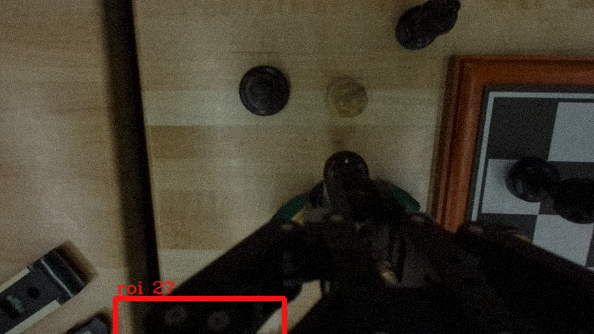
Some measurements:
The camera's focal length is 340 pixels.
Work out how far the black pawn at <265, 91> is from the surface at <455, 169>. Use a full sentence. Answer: The black pawn at <265, 91> and the surface at <455, 169> sit about 14.5 cm from each other.
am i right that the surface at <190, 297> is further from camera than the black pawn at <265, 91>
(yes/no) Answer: No
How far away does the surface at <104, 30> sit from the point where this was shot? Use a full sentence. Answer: The range from the camera to the surface at <104, 30> is 24.8 cm.
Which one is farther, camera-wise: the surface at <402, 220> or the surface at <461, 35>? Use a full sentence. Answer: Of the surface at <402, 220> and the surface at <461, 35>, the more distant from the viewpoint is the surface at <461, 35>.
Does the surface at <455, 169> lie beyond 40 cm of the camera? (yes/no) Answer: No
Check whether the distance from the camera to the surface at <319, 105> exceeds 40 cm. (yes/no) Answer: No
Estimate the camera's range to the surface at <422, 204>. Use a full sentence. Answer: The surface at <422, 204> appears at a camera distance of 26.5 cm.
